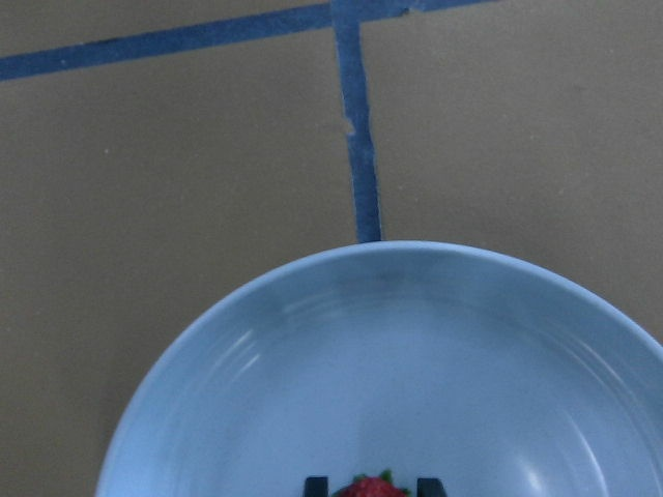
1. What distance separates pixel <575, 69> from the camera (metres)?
Maybe 0.168 m.
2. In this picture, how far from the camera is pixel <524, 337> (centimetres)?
Around 15.6 cm.
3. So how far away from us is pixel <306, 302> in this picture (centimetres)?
Around 15.6 cm.
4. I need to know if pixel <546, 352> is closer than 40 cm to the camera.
yep
